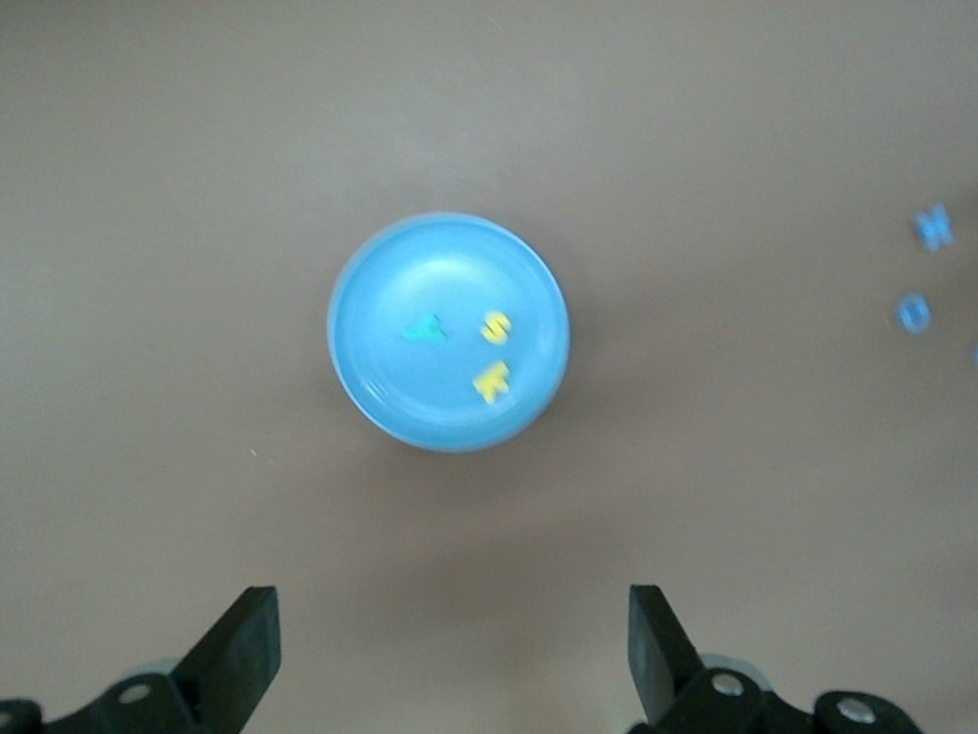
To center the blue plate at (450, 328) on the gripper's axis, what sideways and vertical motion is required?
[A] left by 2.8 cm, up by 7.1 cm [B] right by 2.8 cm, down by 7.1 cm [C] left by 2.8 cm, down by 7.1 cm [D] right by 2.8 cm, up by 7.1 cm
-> A
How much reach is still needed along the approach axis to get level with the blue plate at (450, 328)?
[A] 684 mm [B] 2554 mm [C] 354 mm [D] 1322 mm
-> C
